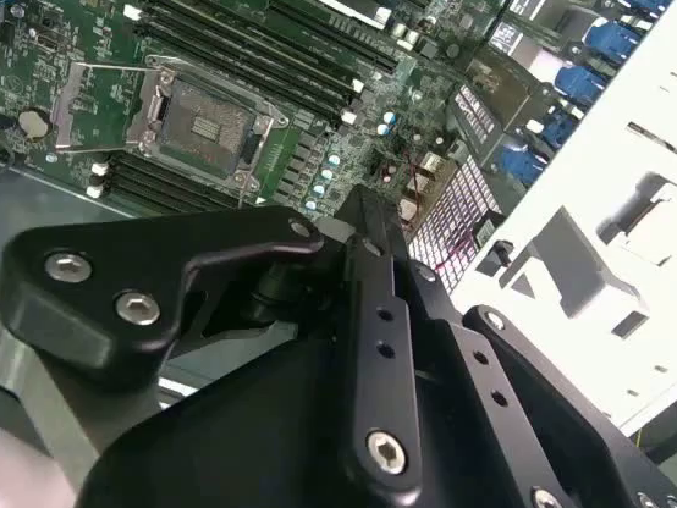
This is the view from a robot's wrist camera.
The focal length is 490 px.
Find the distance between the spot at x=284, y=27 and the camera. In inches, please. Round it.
12in
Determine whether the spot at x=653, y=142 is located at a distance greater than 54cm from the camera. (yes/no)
No
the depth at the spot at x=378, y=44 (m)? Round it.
0.31m
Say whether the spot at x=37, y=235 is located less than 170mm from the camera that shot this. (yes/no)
Yes
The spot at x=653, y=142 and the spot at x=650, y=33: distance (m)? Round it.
0.22m
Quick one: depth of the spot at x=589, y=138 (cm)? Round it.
19cm
